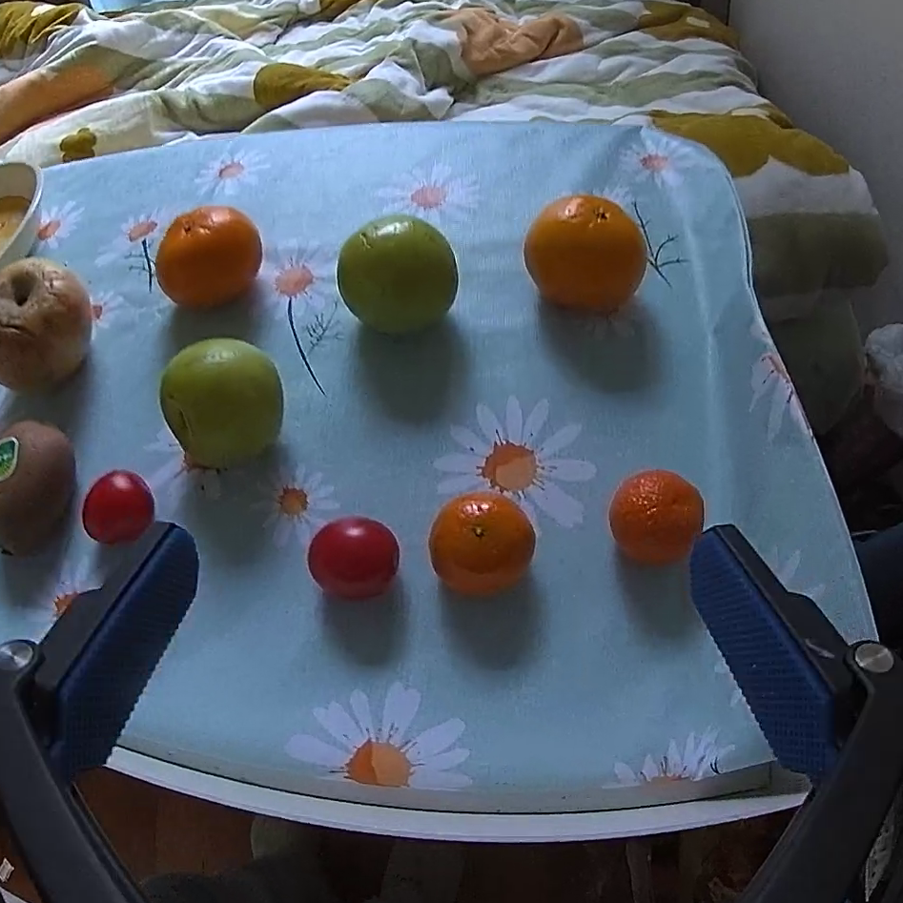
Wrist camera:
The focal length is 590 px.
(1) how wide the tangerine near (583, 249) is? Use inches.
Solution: 2.3
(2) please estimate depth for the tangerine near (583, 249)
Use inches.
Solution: 9.9
